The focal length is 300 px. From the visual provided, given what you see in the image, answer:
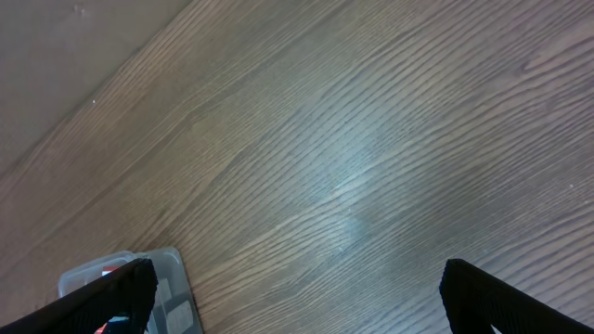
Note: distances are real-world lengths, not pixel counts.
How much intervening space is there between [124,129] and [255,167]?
248 mm

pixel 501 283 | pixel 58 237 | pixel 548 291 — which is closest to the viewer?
pixel 501 283

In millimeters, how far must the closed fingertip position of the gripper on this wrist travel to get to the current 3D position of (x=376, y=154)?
317

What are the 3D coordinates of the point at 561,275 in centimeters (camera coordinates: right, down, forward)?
(29.6, 12.1, 33.0)

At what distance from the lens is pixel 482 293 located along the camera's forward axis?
74 mm

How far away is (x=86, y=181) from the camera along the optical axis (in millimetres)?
522

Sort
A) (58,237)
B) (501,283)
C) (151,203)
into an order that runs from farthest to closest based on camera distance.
(58,237), (151,203), (501,283)

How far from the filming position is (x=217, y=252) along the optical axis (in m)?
0.448

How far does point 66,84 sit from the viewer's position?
48.7 cm

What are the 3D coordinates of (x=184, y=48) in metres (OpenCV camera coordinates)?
(-0.175, -0.187, 0.477)

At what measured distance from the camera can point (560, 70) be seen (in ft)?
1.106

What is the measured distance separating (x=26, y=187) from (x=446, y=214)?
71.7 centimetres

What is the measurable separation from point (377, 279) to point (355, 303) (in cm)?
4.4

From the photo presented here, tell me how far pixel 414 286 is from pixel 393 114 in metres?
0.217

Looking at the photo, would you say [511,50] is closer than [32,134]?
Yes

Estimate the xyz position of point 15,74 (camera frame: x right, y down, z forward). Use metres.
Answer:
(-0.397, -0.130, 0.425)

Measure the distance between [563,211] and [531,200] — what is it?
32 mm

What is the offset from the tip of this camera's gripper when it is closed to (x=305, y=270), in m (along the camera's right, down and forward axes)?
(0.016, 0.108, 0.315)

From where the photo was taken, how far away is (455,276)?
8.7 cm

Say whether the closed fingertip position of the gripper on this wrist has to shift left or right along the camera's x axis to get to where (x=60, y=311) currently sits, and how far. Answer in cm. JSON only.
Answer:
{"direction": "left", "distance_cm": 4.8}

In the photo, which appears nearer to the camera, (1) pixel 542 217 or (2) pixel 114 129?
(1) pixel 542 217

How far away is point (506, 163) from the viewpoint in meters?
0.349

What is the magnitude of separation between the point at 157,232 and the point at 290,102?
0.294 metres

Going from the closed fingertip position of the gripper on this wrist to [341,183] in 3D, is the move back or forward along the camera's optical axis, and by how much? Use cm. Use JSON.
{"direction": "forward", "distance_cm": 30.6}

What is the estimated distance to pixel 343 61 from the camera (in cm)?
40.5

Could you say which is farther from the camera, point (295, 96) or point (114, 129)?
point (114, 129)

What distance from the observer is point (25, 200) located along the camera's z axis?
0.560 meters
